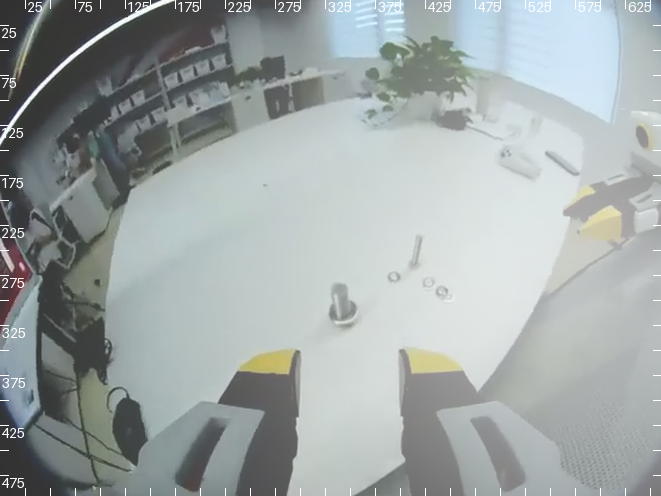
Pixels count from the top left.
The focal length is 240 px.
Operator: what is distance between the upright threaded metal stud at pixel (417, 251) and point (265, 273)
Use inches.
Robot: Approx. 9.1 inches
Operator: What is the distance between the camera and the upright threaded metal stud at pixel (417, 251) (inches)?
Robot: Approx. 12.6 inches
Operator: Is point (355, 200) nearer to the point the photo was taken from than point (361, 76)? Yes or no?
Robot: Yes
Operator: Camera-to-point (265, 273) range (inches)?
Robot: Approx. 14.9 inches
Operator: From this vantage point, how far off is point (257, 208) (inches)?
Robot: Approx. 19.9 inches
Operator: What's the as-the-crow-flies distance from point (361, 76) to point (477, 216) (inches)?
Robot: Approx. 135.2 inches
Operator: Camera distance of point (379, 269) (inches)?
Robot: Approx. 13.9 inches
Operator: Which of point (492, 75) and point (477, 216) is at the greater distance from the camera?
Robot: Point (492, 75)
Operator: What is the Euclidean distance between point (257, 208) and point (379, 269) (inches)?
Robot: Approx. 11.7 inches
